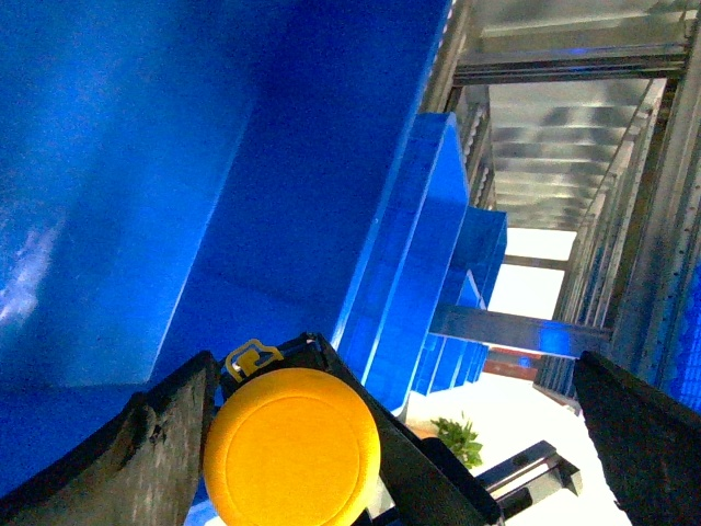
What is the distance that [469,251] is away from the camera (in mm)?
1078

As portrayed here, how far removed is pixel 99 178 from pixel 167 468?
246 mm

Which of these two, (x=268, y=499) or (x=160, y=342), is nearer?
(x=268, y=499)

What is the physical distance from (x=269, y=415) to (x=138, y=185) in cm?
25.1

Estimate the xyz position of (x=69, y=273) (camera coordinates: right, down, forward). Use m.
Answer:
(-0.173, 0.003, 0.267)

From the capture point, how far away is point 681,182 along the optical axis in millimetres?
587

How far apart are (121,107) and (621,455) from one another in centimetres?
30.6

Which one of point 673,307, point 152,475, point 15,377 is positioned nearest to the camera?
point 152,475

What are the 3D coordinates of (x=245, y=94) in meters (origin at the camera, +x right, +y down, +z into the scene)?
(-0.087, -0.146, 0.367)

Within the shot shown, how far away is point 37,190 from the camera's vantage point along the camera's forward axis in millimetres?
240

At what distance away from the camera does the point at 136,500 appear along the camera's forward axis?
70 mm

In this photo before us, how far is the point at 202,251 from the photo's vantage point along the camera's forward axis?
14.05 inches

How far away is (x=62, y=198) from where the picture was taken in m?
0.253

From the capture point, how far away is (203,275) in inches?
13.83

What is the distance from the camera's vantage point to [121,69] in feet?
0.880

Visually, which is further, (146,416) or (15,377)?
(15,377)

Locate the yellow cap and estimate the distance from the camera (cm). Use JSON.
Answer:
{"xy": [290, 444], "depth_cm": 9.9}
